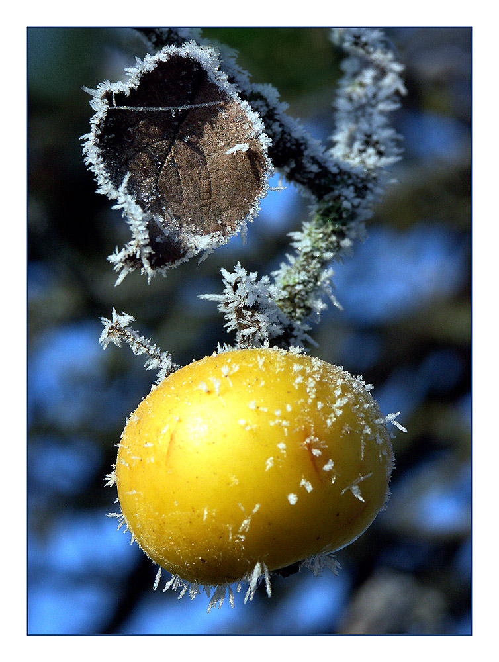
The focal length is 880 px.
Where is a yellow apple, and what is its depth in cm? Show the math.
Position in the image: (251, 463)
Opposite edges: (120, 499), (386, 427)
Apparent size = √((386 − 120)² + (499 − 427)²) = 276 px
True size ≈ 5.5 cm
Depth = focal length × true size ÷ apparent size = 880 × 5.5 ÷ 276 = 17.5 cm
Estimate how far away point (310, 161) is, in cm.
20.4
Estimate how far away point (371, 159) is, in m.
0.216
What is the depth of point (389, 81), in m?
0.245
